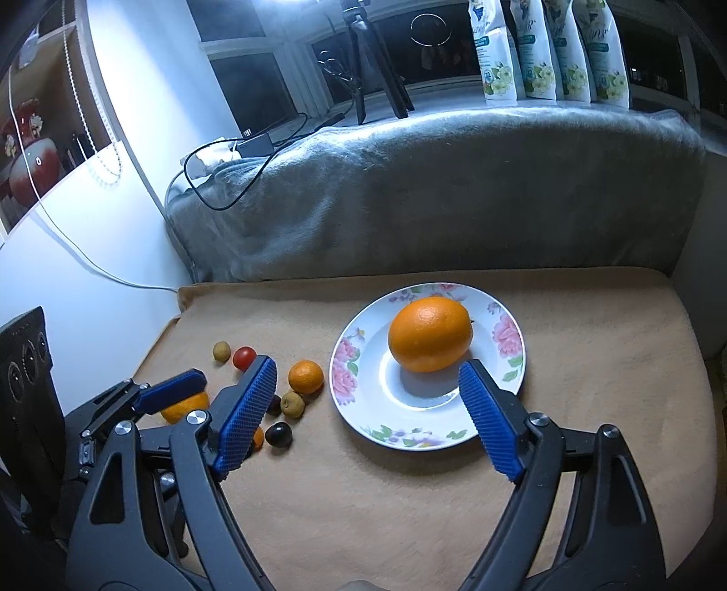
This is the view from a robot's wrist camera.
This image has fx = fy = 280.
| more remote of the spot at (425, 510) and the spot at (166, 104) | spot at (166, 104) |
| sensor-to-spot at (507, 190) distance (m) | 0.232 |
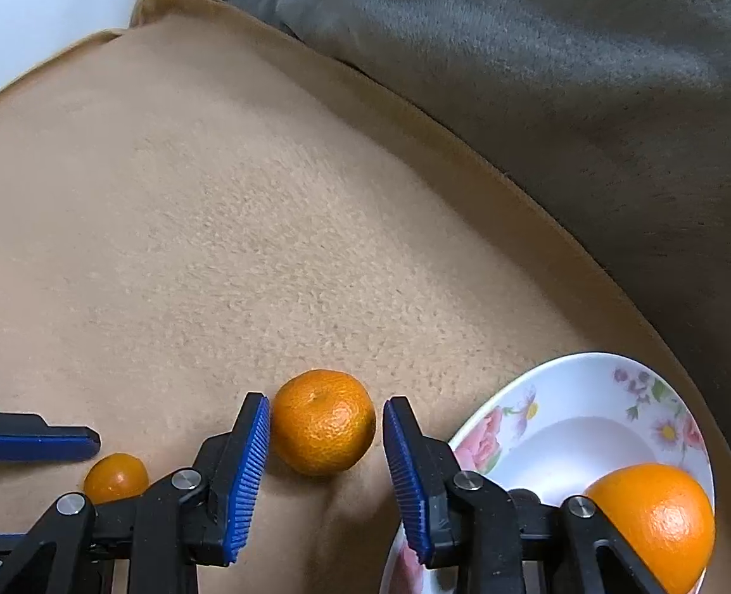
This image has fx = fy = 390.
| more remote of the spot at (521, 483) and the spot at (155, 273) | spot at (155, 273) |
| sensor-to-spot at (652, 313) distance (m) | 0.158 |
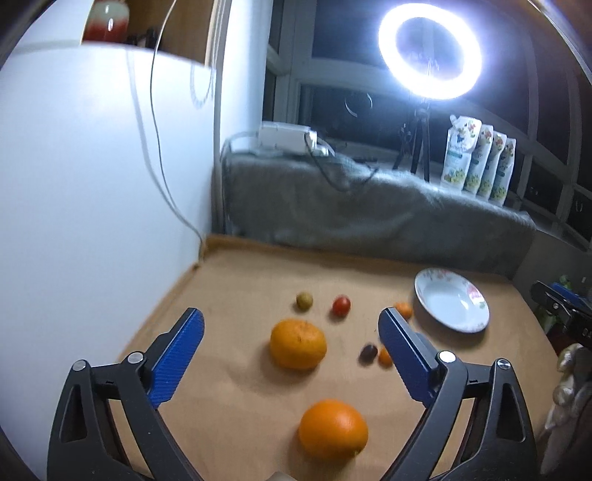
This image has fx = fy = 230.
| more remote of the spot at (297, 113) and the spot at (212, 395) | spot at (297, 113) |
| sensor-to-spot at (249, 199) distance (m) | 0.453 |
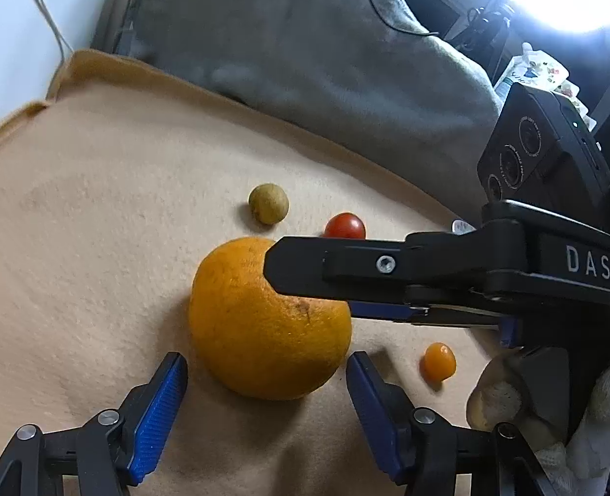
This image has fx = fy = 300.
| more remote of the spot at (159, 179) and the spot at (491, 111) | spot at (491, 111) |
| sensor-to-spot at (63, 272) distance (m) | 0.108 |
